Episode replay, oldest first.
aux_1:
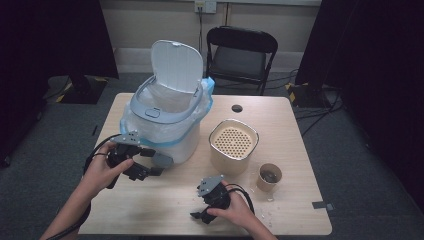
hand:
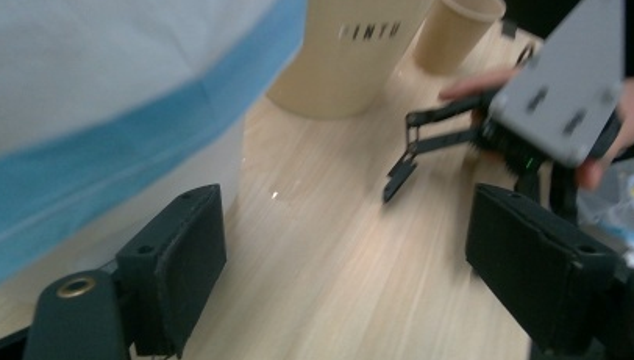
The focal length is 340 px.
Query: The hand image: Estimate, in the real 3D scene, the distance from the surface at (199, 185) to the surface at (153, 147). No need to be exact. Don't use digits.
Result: Four inches
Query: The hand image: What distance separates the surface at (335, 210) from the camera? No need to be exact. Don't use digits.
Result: Ten inches
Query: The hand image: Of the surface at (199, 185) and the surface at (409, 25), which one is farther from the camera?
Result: The surface at (409, 25)
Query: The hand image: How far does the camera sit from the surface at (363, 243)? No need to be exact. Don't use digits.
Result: Ten inches
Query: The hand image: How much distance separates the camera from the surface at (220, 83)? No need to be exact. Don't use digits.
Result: Three inches
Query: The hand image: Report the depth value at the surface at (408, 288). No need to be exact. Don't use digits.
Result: Ten inches
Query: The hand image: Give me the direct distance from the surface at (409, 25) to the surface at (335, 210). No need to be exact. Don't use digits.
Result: Six inches
